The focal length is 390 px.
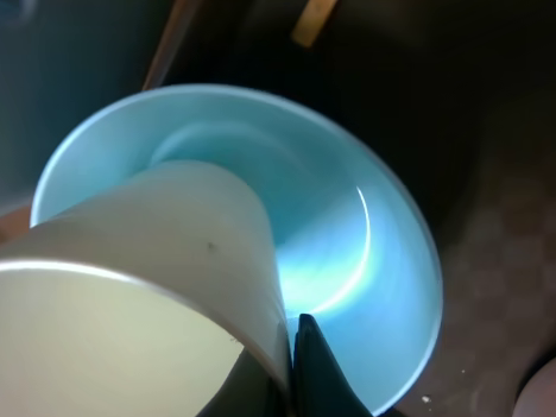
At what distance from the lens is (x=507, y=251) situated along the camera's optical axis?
0.140 meters

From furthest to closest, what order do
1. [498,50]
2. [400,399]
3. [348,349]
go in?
[400,399]
[348,349]
[498,50]

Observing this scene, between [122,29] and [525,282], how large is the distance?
0.539ft

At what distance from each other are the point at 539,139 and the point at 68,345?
158 mm

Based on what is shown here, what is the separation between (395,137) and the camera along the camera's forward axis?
0.132 metres

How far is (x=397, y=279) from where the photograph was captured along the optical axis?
13.2 cm

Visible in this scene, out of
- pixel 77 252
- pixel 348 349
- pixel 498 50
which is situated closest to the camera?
pixel 77 252

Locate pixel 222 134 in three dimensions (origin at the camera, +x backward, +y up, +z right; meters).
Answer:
(-0.137, 0.026, -0.019)

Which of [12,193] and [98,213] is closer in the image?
[98,213]

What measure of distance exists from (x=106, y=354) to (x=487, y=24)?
0.151 m

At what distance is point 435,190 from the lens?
136 millimetres

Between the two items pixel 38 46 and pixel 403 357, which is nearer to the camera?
pixel 38 46

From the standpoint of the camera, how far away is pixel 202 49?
0.132 metres

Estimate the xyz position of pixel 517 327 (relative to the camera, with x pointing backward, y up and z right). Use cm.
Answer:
(-15.1, -4.7, 9.5)

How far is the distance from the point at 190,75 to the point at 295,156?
0.047 meters

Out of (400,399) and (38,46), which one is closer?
(38,46)

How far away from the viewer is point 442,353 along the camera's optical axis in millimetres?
163

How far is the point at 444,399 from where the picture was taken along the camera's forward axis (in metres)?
0.172

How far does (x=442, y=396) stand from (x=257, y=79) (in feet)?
0.516

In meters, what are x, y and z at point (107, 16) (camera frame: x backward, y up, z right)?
(-0.107, 0.054, -0.048)

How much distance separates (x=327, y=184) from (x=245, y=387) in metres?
0.087

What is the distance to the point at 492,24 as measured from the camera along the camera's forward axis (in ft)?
0.372

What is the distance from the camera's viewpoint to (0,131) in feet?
0.318
